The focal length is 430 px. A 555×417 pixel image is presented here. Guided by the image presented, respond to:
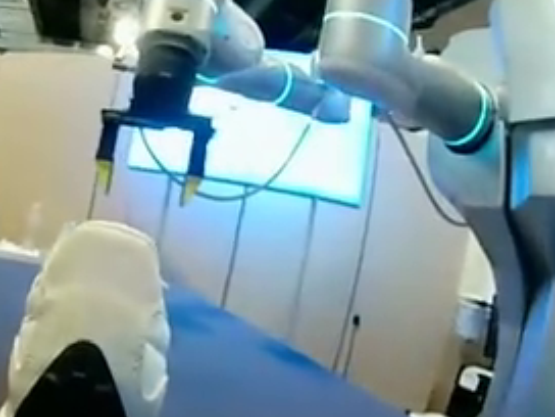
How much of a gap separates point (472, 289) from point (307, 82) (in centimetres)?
245.6

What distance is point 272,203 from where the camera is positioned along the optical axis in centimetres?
243.2

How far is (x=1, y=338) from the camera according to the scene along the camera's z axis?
32.9 cm

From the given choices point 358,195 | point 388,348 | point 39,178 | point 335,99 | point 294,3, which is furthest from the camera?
point 294,3

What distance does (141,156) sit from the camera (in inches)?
75.94

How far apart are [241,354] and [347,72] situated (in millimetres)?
388

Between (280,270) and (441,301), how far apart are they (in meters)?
1.198

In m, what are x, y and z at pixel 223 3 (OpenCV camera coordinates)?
(-0.056, -0.295, 0.570)

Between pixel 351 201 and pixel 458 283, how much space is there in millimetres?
1465

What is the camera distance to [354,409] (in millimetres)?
397

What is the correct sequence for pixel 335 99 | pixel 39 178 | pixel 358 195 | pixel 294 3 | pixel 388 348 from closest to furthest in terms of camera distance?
pixel 335 99 < pixel 358 195 < pixel 39 178 < pixel 388 348 < pixel 294 3

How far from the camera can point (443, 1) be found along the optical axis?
13.028 feet

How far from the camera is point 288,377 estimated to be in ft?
1.529

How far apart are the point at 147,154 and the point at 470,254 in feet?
7.322

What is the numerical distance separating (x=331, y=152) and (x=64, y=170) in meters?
1.429

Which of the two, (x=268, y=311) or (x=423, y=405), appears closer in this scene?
(x=268, y=311)

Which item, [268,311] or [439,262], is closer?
[268,311]

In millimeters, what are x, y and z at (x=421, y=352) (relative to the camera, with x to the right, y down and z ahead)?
(1021, 894, 2708)

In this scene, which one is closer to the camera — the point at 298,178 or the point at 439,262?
the point at 298,178

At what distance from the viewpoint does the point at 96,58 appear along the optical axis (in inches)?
89.45

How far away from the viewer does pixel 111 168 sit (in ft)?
1.540

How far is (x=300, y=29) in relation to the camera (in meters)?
4.825

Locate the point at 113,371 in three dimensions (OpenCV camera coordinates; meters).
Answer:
(-0.058, 0.059, 0.141)
